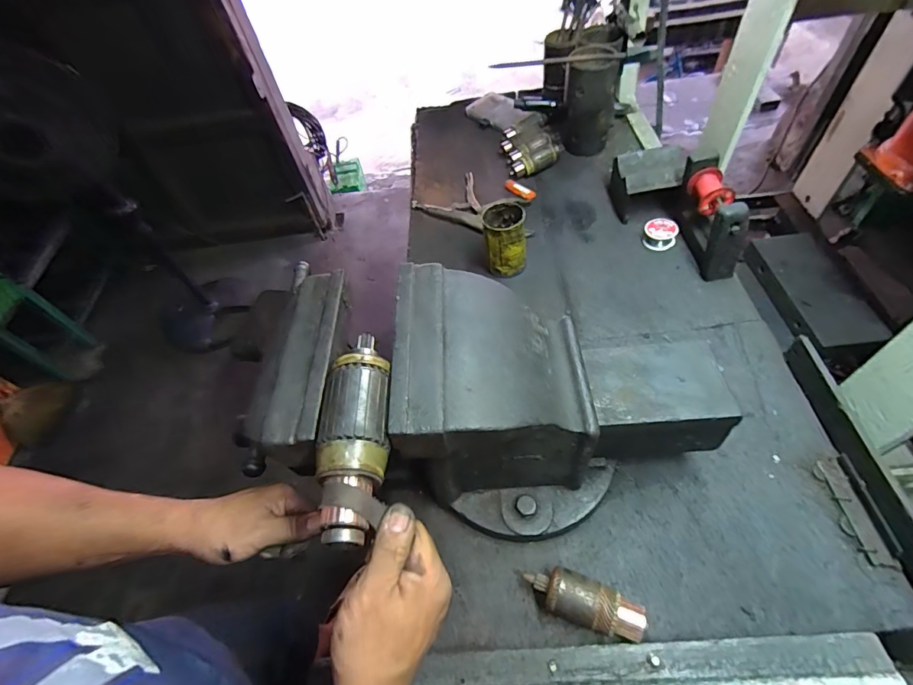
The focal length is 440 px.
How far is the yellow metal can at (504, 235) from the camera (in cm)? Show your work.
Endpoints: (503, 201), (504, 278)
Real size ~ 13.7 cm
Size in pixels = sqrt((504 - 503)**2 + (278 - 201)**2) = 77 px
Distance from the camera = focal length * real size / size in pixels = 440 * 13.7 / 77 = 78.3 cm
